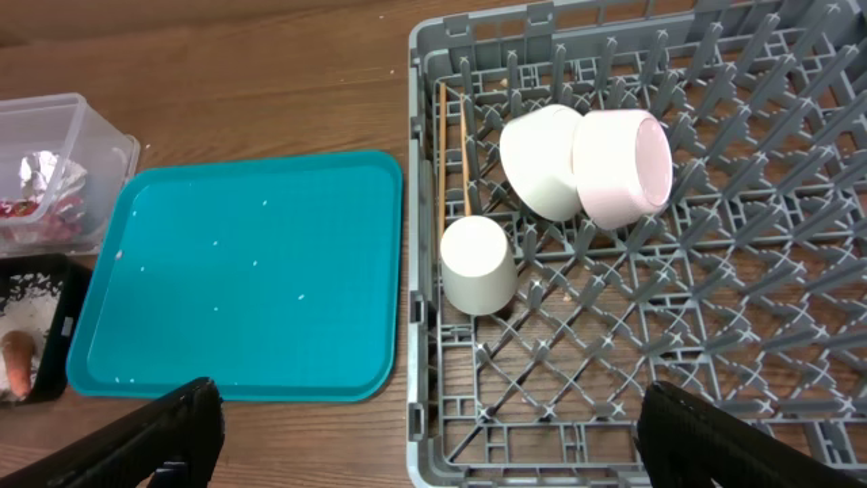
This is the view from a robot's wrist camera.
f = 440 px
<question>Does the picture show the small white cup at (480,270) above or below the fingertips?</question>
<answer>The small white cup at (480,270) appears above the fingertips in the picture.</answer>
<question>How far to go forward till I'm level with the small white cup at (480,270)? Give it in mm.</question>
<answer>Estimated 248 mm.</answer>
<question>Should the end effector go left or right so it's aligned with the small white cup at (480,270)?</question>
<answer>Looks like right.</answer>
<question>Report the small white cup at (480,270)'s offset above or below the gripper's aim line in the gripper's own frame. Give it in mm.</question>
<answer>It's 100 mm down.</answer>
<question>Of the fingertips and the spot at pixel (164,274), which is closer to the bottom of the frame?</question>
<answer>The fingertips are nearer the bottom of the frame than the spot at pixel (164,274).</answer>
